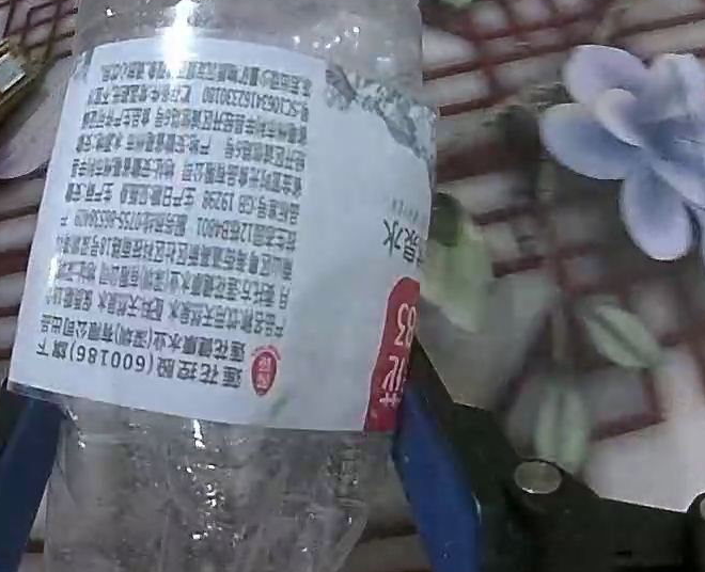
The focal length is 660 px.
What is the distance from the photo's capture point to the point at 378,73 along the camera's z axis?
10.6cm

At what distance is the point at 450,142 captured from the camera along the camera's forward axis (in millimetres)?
205

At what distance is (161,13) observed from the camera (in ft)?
0.317

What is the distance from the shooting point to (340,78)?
102 millimetres

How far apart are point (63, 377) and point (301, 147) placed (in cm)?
5.0

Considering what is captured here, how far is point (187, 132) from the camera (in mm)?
93

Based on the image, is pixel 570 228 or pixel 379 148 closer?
pixel 379 148

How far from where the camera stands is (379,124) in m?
0.105

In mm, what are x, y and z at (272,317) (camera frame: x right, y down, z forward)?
(-11, 5, 94)

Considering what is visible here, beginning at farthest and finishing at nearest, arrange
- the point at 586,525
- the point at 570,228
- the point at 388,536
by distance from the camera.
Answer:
the point at 570,228 > the point at 388,536 > the point at 586,525

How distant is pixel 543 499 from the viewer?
81 mm

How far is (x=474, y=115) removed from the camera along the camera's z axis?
8.14 inches

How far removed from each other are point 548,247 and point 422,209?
0.278 ft

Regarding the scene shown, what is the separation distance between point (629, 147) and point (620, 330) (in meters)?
0.059

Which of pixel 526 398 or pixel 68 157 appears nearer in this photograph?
pixel 68 157

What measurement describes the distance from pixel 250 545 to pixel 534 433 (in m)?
0.092

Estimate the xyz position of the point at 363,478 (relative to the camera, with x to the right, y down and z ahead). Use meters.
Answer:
(0.003, 0.031, 0.104)

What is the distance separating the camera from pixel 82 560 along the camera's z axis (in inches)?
3.93

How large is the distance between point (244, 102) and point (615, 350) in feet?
0.406

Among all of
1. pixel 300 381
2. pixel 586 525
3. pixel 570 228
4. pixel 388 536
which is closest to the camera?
pixel 586 525

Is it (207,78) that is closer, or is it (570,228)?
(207,78)

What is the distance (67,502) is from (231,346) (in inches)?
1.62

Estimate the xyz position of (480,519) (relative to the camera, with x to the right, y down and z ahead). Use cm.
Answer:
(1.7, 3.0, 7.9)
